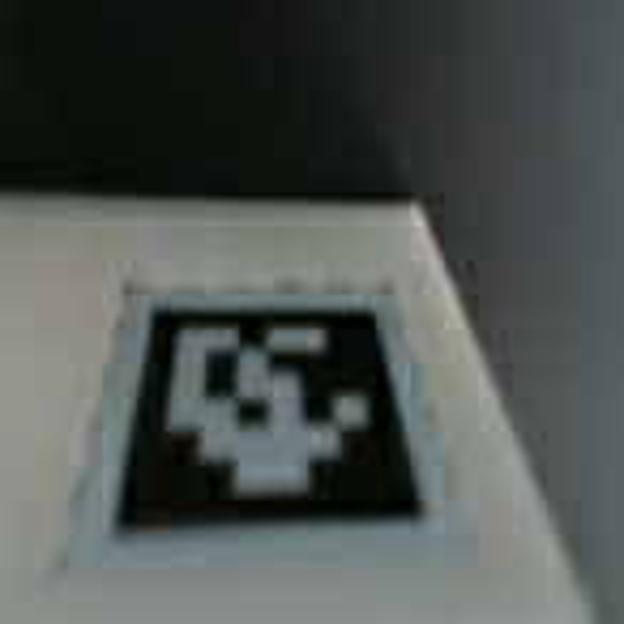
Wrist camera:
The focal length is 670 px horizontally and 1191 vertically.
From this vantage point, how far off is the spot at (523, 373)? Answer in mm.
85 mm
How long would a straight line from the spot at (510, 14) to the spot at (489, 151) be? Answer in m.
0.009 m
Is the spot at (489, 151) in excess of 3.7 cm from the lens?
yes
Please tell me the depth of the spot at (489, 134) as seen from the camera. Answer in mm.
78 mm
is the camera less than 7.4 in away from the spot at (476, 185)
yes
